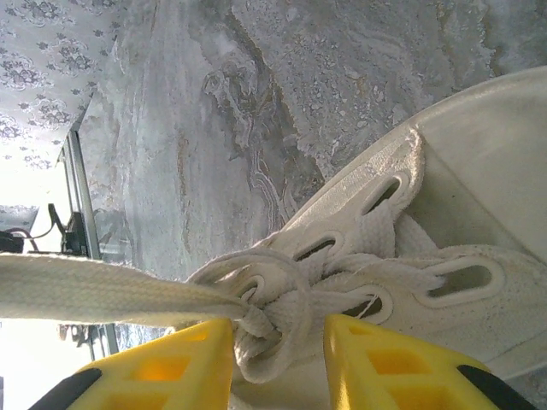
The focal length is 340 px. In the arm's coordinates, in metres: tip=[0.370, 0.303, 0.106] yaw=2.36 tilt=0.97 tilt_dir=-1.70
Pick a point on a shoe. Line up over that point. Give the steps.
Shoe: at (377, 249)
Spot straight below the gripper: (307, 328)
Gap right in the image ≈ 0.017 m
Gap up in the image ≈ 0.024 m
Image right, in the arm's axes = (cos(yaw), sin(yaw)) = (cos(2.36), sin(2.36)) = (-0.710, 0.704)
Image up, in the arm's axes = (-sin(yaw), cos(yaw)) = (-0.704, -0.710)
Move = gap right × image right + gap up × image up = 0.017 × (-0.710, 0.704) + 0.024 × (-0.704, -0.710) = (-0.029, -0.005) m
New position = tip + move = (0.370, 0.303) + (-0.029, -0.005) = (0.341, 0.298) m
Distance to move = √((-0.029)² + (-0.005)²) = 0.029 m
Lined up before the move (within 0.02 m)? 0.029 ≥ 0.02, so no
